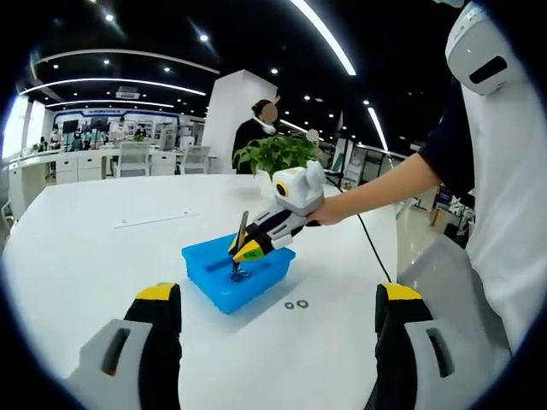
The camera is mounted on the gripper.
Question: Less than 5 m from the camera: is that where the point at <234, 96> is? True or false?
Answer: True

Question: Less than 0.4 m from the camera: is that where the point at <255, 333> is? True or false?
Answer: True

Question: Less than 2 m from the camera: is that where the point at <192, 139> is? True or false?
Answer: False

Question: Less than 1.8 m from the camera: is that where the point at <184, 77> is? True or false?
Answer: False

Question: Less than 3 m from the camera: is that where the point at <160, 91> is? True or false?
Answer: False

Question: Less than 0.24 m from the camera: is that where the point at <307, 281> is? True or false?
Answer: False

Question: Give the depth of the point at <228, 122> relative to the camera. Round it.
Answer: 3.0 m

